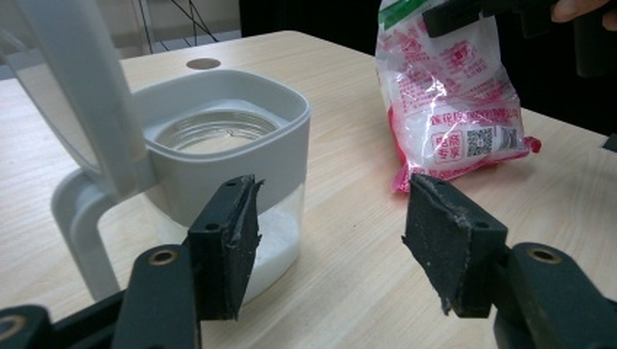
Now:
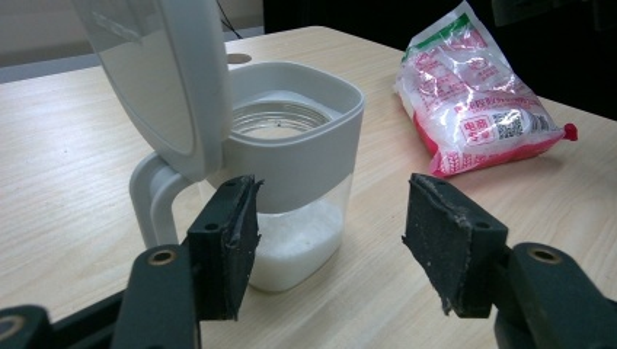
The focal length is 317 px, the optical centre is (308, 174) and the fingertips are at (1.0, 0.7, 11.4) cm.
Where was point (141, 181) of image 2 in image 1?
[65, 200]
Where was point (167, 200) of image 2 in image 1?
[90, 222]
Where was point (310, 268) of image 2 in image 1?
[265, 282]
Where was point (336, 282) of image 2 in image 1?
[293, 296]
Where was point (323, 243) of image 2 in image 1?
[278, 256]
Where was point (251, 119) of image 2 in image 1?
[200, 130]
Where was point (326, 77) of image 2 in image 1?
[275, 86]
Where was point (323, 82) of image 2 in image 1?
[272, 89]
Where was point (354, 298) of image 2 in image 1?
[310, 313]
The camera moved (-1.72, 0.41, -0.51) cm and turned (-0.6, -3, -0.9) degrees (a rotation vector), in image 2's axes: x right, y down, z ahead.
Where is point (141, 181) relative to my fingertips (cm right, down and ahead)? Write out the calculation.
Same point in image 1: (65, 200)
Lens distortion: small
Corrected for the turn = (65, 200) rotated by (0.6, 3, 0.9) degrees = (90, 192)
Shift in x = 90 - 141 = -51 px
Pixels from centre = 90 - 308 = -218 px
Depth = (focal length * move right - pixels from centre * move ahead) / shift = (317 * (-1.72) - (-218) * (-0.51)) / (-51) = (-545.24 - 111.18) / (-51) = -656.42 / (-51) = 12.9 cm
Right of the camera = (x - centre x) * depth / focal length = (141 - 308) * 12.9 / 317 = -6.8 cm
Down from the camera = (y - centre y) * depth / focal length = (181 - 174) * 12.9 / 317 = 0.3 cm
Offset = (right, down, depth) - fingertips = (-6.8, 0.3, 12.9) - (1.0, 0.7, 11.4) = (-7.8, -0.4, 1.5) cm
Between the fingers? no
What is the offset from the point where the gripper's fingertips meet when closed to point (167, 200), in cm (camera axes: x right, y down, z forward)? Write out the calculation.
Same point in image 1: (90, 222)
Lens distortion: small
Corrected for the turn = (90, 222) rotated by (0.6, 3, 0.9) degrees = (113, 214)
Shift in x = 113 - 167 = -54 px
Pixels from centre = 113 - 308 = -195 px
Depth = (focal length * move right - pixels from centre * move ahead) / shift = (317 * (-1.72) - (-195) * (-0.51)) / (-54) = (-545.24 - 99.45) / (-54) = -644.69 / (-54) = 11.9 cm
Right of the camera = (x - centre x) * depth / focal length = (167 - 308) * 11.9 / 317 = -5.3 cm
Down from the camera = (y - centre y) * depth / focal length = (200 - 174) * 11.9 / 317 = 1.0 cm
Offset = (right, down, depth) - fingertips = (-5.3, 1.0, 11.9) - (1.0, 0.7, 11.4) = (-6.3, 0.3, 0.5) cm
Between the fingers? no
